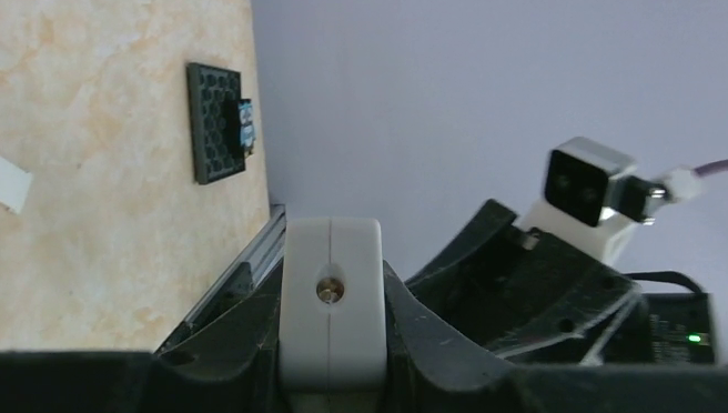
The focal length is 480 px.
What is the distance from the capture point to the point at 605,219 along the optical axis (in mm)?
289

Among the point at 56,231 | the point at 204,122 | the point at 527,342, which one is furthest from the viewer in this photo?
the point at 204,122

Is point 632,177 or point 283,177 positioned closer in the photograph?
point 632,177

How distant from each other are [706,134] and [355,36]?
54.1cm

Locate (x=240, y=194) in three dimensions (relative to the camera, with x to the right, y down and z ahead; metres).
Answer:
(-0.170, -0.016, 0.645)

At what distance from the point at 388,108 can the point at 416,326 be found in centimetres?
70.0

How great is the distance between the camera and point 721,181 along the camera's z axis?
753 mm

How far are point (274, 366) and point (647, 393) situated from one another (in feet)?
0.199

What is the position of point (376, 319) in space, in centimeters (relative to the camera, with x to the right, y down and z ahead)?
(0.2, 2.1, 9.0)

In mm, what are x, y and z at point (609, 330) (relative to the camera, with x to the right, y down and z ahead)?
(128, 65, 257)

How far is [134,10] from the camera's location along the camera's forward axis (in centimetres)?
39.3

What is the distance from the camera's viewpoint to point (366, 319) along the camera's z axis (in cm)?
9.0

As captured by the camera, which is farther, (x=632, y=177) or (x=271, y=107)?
(x=271, y=107)

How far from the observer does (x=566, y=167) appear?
0.957 ft

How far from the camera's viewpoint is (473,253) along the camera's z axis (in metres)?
0.297

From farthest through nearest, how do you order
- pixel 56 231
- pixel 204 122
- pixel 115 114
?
pixel 204 122 → pixel 115 114 → pixel 56 231

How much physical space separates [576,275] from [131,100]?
35.9cm

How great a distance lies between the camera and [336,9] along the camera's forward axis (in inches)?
28.69

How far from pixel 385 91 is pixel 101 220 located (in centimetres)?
50.6

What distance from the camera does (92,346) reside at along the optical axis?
343 millimetres

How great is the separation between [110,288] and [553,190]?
0.330 meters

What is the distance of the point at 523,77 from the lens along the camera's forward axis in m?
0.734

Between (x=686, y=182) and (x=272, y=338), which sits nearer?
(x=272, y=338)
